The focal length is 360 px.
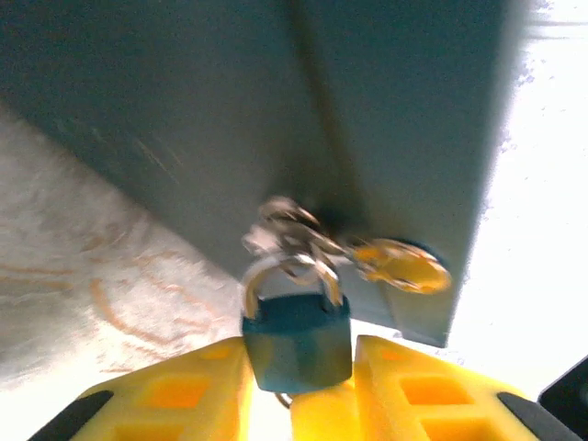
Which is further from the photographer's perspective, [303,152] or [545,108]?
[545,108]

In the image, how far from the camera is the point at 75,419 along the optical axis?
56 mm

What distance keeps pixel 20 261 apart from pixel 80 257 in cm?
1.4

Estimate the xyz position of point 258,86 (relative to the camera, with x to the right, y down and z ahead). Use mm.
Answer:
(-6, -19, 52)

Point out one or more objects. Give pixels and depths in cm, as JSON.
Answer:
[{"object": "yellow tag", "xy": [404, 265], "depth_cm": 7.8}, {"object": "blue padlock", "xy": [299, 340], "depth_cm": 8.0}]

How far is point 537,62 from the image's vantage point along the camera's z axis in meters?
0.59

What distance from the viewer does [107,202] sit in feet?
0.31

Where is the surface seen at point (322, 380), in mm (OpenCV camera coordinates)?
(6, 39, 87)

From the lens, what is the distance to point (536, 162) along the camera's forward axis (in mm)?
560

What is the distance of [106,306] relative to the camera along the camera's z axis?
102mm

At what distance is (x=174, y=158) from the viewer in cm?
7.7

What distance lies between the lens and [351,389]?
3.74 inches

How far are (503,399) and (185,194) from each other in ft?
0.26

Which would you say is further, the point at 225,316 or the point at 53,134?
the point at 225,316

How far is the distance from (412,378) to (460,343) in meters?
0.55

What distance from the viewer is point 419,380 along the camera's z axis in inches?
2.74

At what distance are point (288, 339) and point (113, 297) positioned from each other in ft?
0.19

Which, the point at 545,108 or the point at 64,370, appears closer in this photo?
the point at 64,370
